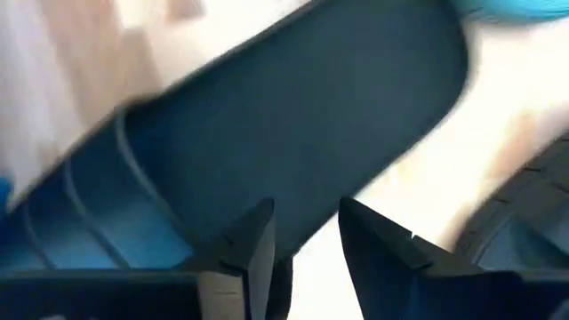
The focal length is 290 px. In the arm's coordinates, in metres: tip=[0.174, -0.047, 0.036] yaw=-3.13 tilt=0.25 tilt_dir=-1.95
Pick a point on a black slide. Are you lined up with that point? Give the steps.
Black slide: pixel (293, 133)
Where the gripper would land: (302, 195)
Error right in the picture ≈ -0.004 m
Error up in the picture ≈ 0.029 m
Picture right, in the arm's axes = (cos(yaw), sin(yaw)) = (cos(-3.13), sin(-3.13)) = (-1.000, -0.012)
Picture up, in the arm's axes = (-sin(yaw), cos(yaw)) = (0.012, -1.000)
Move = error right × picture right + error up × picture up = -0.004 × (-1.000, -0.012) + 0.029 × (0.012, -1.000) = (0.004, -0.029) m
Goal = tip + move = (0.174, -0.047) + (0.004, -0.029) = (0.178, -0.076) m
Length of the move = √(0.004² + (-0.029)²) = 0.029 m
Lined up (within 0.02 m)? 0.029 ≥ 0.02, so no
